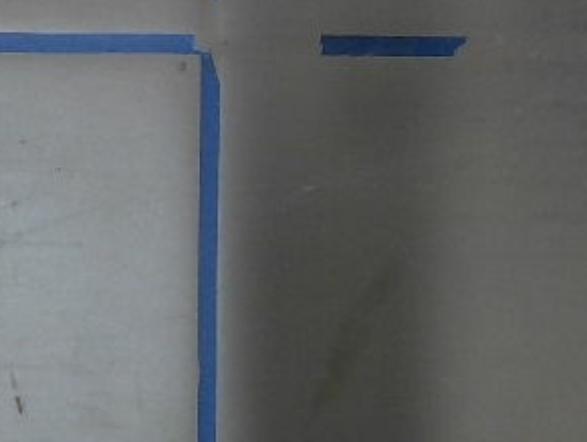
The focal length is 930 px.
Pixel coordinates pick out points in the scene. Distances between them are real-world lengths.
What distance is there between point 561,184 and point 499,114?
0.051 meters

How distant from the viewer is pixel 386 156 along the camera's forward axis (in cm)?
49.0

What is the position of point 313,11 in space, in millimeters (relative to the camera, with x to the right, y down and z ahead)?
(10, -107, 471)

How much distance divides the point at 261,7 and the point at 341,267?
0.143 metres

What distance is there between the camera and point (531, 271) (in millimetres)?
511

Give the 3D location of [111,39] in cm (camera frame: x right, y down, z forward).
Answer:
(-9.2, -9.2, 46.5)

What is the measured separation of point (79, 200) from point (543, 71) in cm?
25.0

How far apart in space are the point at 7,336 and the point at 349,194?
0.198 m

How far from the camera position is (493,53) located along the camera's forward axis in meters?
0.484

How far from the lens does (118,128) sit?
0.475m

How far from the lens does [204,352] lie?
1.658 feet

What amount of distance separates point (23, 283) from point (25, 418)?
0.250 feet

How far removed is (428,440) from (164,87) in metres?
0.242

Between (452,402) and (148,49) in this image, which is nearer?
(148,49)

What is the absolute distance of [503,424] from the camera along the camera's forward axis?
52.9cm

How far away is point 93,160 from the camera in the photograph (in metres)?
0.478

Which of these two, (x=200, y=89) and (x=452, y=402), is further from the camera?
(x=452, y=402)

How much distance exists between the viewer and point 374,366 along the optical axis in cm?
51.5

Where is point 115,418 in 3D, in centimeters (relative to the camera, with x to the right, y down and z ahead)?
(-9.7, 10.8, 50.9)

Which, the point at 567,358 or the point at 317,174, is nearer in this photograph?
the point at 317,174

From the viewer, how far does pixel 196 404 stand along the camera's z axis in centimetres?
51.1
